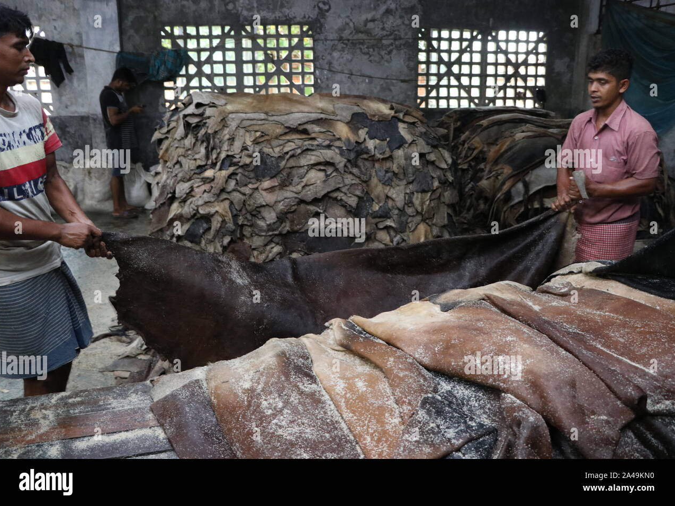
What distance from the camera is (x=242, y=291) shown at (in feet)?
8.41

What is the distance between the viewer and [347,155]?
410 centimetres

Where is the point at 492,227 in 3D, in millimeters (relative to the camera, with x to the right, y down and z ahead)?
(1355, -220, 5025)

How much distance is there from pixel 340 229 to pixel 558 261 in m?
1.54

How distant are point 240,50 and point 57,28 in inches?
93.2

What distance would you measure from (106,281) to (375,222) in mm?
2557

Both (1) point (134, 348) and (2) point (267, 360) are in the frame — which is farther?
(1) point (134, 348)

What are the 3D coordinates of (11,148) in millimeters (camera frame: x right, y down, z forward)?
(-1236, -396, 2178)

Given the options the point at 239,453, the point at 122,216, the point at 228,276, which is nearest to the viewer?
the point at 239,453

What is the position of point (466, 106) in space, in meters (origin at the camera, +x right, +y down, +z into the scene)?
(1.92, -2.19, 8.58)

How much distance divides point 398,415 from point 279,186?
8.98 ft

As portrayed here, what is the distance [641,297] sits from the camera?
2.08 m

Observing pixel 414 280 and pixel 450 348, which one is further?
pixel 414 280

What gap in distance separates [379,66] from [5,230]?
22.3ft

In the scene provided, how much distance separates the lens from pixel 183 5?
7681 millimetres

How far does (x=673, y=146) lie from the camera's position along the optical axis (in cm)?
641

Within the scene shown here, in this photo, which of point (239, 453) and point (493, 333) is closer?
point (239, 453)

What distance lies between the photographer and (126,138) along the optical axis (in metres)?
7.47

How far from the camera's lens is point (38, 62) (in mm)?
7397

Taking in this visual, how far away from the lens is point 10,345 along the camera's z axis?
2315 millimetres

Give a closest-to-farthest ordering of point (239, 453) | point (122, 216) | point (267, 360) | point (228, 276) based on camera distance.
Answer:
1. point (239, 453)
2. point (267, 360)
3. point (228, 276)
4. point (122, 216)

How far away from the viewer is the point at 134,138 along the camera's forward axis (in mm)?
7637

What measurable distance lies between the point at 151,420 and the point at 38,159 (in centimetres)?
133
